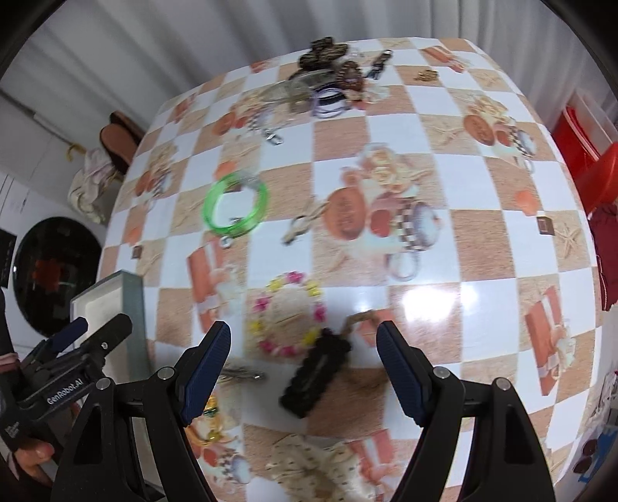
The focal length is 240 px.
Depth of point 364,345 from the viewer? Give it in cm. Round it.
18
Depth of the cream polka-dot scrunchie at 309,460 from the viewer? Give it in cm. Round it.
15
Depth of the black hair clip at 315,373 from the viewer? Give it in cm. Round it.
18
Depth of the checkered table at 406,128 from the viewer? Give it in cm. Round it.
22
